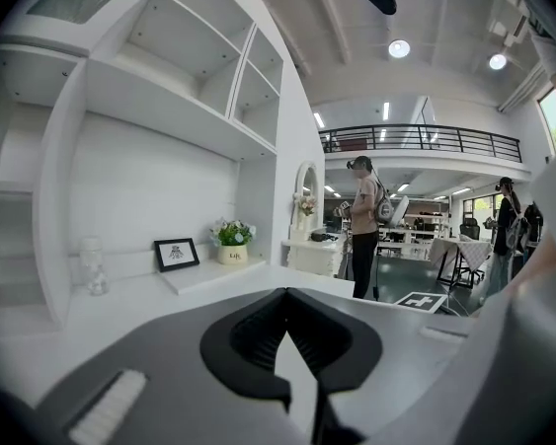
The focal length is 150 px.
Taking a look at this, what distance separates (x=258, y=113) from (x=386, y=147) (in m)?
4.482

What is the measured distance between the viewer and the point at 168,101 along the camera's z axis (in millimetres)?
261

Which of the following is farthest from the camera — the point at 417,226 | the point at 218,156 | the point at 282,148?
the point at 417,226

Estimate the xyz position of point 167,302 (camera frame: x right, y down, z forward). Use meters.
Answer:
(-0.277, 0.201, 0.303)

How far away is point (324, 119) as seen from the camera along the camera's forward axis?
461.5 cm

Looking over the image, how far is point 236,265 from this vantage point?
57.6 cm

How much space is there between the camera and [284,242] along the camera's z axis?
1.262m

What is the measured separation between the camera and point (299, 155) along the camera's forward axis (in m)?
1.449

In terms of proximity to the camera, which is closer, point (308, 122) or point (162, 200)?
point (162, 200)

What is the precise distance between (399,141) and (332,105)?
263.8cm

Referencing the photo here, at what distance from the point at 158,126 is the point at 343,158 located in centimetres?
439.7

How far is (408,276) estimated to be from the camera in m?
2.413

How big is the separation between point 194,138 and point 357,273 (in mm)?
1797

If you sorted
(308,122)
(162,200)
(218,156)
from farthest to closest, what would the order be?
(308,122), (218,156), (162,200)

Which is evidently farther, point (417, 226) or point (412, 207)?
point (412, 207)

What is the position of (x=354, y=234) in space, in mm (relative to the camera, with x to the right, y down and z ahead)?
(833, 136, 1518)

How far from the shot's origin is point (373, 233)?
1.409m

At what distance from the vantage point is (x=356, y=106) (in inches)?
153.07

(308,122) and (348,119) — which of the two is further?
(348,119)

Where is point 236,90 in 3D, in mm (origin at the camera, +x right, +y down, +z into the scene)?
(-145, -440, 388)

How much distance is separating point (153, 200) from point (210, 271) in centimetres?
32.2

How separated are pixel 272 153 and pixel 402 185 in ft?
20.268

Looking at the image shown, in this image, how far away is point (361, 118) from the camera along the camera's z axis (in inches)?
161.32
